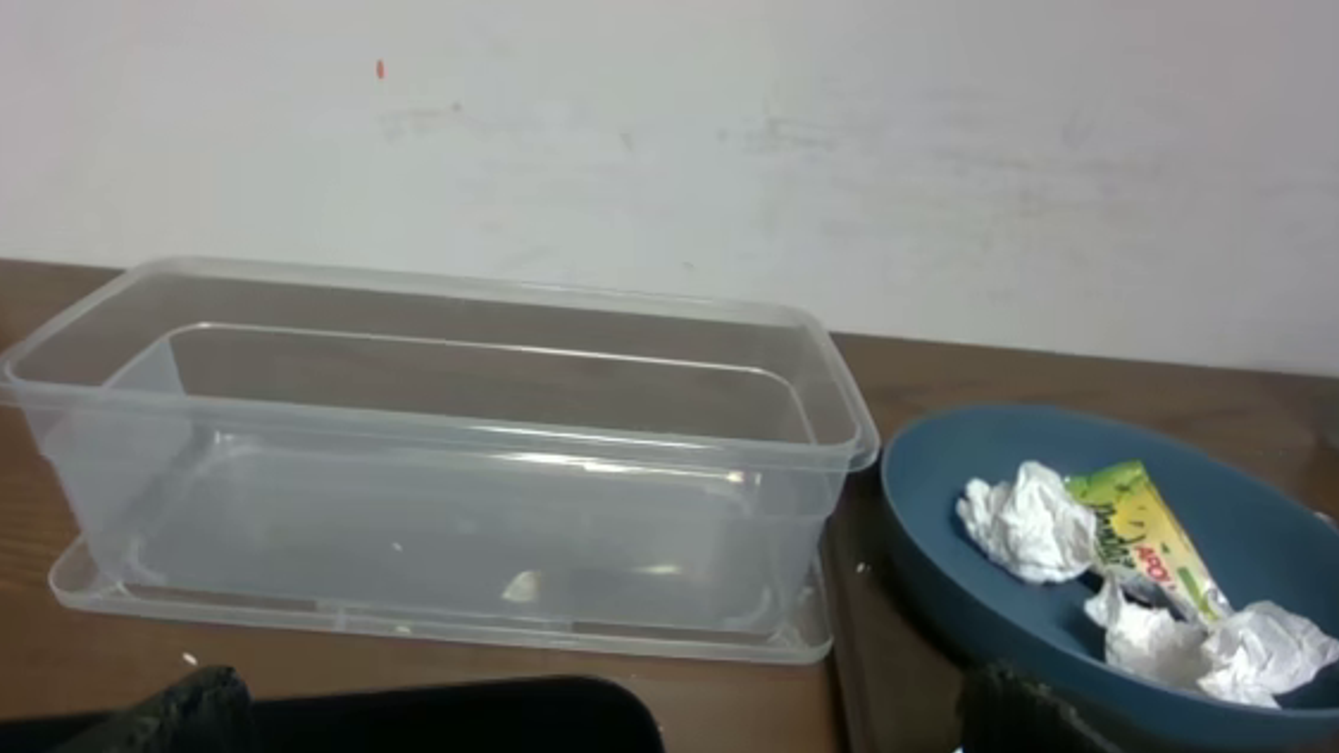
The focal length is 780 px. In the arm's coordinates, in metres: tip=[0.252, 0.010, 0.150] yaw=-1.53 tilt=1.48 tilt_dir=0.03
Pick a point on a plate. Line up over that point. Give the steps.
Plate: at (980, 606)
Where the gripper would land: below the image
Error right in the image ≈ 0.151 m
Error up in the image ≈ 0.147 m
Image right, in the arm's axes = (cos(yaw), sin(yaw)) = (cos(-1.53), sin(-1.53)) = (0.041, -0.999)
Image up, in the arm's axes = (-sin(yaw), cos(yaw)) = (0.999, 0.041)
Move = error right · image right + error up · image up = 0.151 · (0.041, -0.999) + 0.147 · (0.999, 0.041) = (0.153, -0.145) m
Goal = tip + move = (0.252, 0.010) + (0.153, -0.145) = (0.405, -0.135) m
Length of the move = √(0.153² + (-0.145)²) = 0.211 m
Lined up before moving (within 0.02 m)? 0.211 ≥ 0.02, so no
